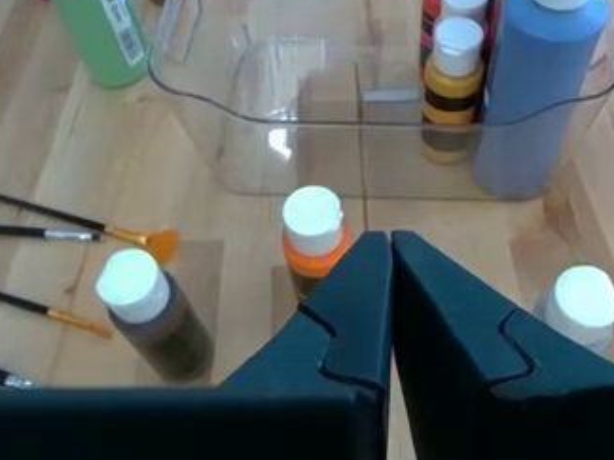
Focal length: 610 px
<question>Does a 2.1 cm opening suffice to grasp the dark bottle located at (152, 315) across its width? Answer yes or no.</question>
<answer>no</answer>
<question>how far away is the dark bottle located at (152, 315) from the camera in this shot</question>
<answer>Its depth is about 26.7 cm.</answer>
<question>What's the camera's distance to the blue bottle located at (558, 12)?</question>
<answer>Depth: 28.0 cm.</answer>
